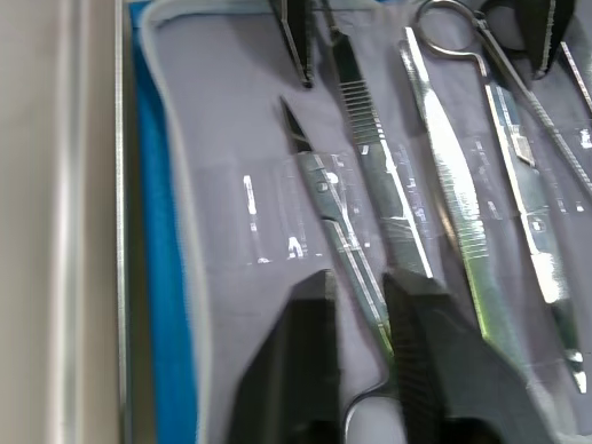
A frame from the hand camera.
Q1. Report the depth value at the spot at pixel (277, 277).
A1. 12.9 cm

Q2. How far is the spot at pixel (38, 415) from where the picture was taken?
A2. 12.4 cm

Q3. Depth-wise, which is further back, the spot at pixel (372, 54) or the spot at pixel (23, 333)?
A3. the spot at pixel (372, 54)

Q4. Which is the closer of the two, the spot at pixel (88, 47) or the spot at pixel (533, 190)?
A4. the spot at pixel (533, 190)

